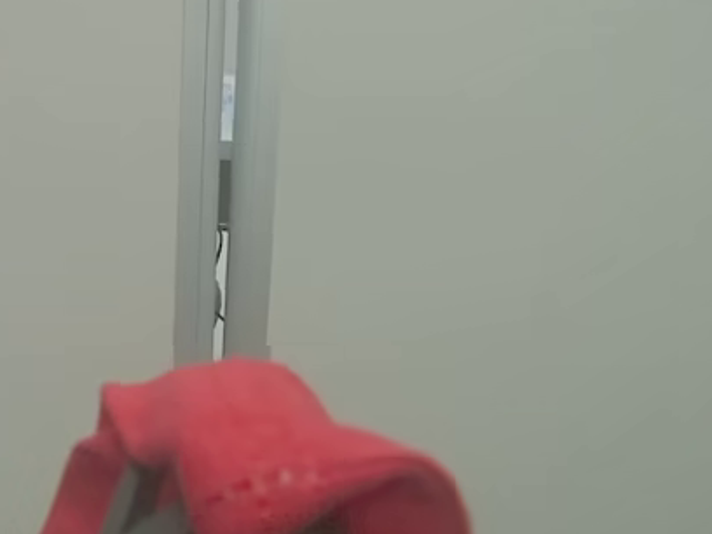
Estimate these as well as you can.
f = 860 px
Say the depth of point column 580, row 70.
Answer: It's roughly 29.1 inches from the lens.
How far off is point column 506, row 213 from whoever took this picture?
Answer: Estimated at 28.8 inches.
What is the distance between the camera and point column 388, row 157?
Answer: Somewhere near 27.6 inches.
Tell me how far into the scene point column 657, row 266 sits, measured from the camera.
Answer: Roughly 30.3 inches from the viewpoint.
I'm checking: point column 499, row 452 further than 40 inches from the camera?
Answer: no
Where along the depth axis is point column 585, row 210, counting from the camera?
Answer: Depth: 29.5 inches.
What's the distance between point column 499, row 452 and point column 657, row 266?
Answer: About 8.1 inches apart.
